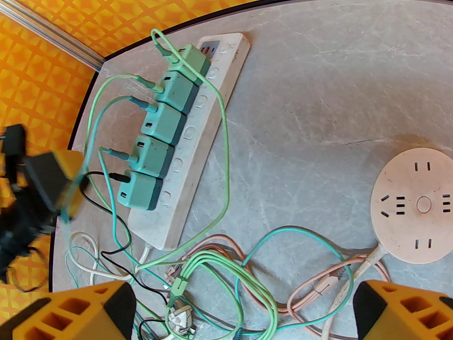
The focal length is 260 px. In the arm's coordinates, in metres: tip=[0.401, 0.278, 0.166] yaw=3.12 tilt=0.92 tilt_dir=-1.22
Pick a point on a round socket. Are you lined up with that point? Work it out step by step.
Round socket: pixel (421, 205)
Spot straight below the gripper: (312, 268)
Error right in the image ~ 0.106 m
Error up in the image ~ 0.040 m
Image right, in the arm's axes = (cos(yaw), sin(yaw)) = (cos(3.12), sin(3.12)) = (-1.000, 0.022)
Image up, in the arm's axes = (-sin(yaw), cos(yaw)) = (-0.022, -1.000)
Move = error right * image right + error up * image up = 0.106 * (-1.000, 0.022) + 0.040 * (-0.022, -1.000) = (-0.107, -0.038) m
Goal = tip + move = (0.401, 0.278) + (-0.107, -0.038) = (0.294, 0.240) m
Distance to move = sqrt((-0.107)**2 + (-0.038)**2) = 0.114 m
Lined up (within 0.02 m)? 0.114 >= 0.02, so no
